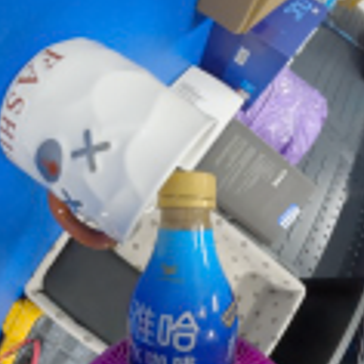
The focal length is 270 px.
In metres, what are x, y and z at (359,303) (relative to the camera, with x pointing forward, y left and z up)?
(0.340, -0.298, -0.187)

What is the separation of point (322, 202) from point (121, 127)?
787 mm

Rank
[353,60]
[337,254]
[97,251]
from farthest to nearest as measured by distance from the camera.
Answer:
[353,60]
[337,254]
[97,251]

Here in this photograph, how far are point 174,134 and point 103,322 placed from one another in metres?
0.300

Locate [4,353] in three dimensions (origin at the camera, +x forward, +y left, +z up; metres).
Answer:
(0.245, 0.242, -0.216)

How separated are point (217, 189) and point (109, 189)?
0.350 meters

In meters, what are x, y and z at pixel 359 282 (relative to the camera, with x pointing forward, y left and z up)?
(0.375, -0.316, -0.162)

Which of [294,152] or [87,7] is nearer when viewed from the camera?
[87,7]

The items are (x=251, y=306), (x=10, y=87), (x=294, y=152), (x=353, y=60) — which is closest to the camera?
(x=10, y=87)

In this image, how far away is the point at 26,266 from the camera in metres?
0.266

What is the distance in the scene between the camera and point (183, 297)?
95 millimetres

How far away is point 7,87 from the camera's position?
0.104m

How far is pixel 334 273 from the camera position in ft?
2.238

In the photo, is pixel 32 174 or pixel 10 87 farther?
pixel 32 174

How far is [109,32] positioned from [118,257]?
0.904 ft

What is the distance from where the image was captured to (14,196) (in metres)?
0.169

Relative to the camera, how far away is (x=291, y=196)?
17.20 inches

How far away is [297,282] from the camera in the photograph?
365mm

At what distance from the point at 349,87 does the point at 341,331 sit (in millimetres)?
1053

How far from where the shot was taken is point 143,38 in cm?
19.9

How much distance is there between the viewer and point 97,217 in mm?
115

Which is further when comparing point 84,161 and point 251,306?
point 251,306

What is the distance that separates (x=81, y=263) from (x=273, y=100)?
0.428 m
